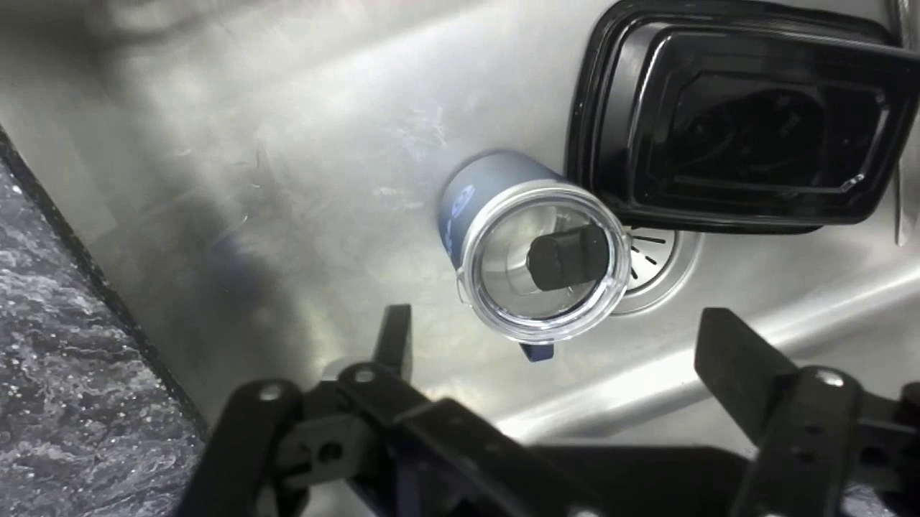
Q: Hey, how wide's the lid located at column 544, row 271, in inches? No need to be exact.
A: 4 inches
